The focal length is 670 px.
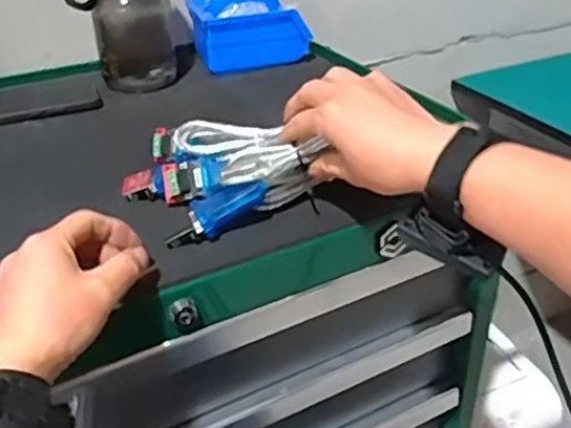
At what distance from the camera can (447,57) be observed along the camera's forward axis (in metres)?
1.205

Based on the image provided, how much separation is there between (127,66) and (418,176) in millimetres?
459

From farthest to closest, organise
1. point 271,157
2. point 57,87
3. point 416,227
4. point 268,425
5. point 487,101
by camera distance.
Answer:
point 487,101
point 57,87
point 268,425
point 271,157
point 416,227

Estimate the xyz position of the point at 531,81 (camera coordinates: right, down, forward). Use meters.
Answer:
(0.430, -0.232, 1.153)

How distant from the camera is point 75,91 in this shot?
80.4 centimetres

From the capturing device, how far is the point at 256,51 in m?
0.829

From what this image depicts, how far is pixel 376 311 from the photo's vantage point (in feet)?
2.077

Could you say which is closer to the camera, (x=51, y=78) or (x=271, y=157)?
(x=271, y=157)

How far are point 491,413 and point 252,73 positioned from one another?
61.1 cm

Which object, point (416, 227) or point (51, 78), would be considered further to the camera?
point (51, 78)

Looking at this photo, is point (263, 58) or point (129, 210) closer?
point (129, 210)

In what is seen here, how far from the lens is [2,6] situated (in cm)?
78.8

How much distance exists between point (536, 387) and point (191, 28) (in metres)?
0.751

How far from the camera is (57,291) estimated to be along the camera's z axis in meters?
0.382

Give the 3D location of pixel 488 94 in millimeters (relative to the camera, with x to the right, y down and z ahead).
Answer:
(340, -199, 1105)

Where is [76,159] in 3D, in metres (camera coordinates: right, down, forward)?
(-0.201, -0.052, 0.641)

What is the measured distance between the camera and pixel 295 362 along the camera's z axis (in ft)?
1.986

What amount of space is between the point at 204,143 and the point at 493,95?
0.680m

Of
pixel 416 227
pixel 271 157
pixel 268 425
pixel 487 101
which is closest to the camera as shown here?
pixel 416 227

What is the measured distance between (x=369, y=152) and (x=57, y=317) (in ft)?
0.732

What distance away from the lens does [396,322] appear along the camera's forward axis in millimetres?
646

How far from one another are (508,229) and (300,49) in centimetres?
52.0

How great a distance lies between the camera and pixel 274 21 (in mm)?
817
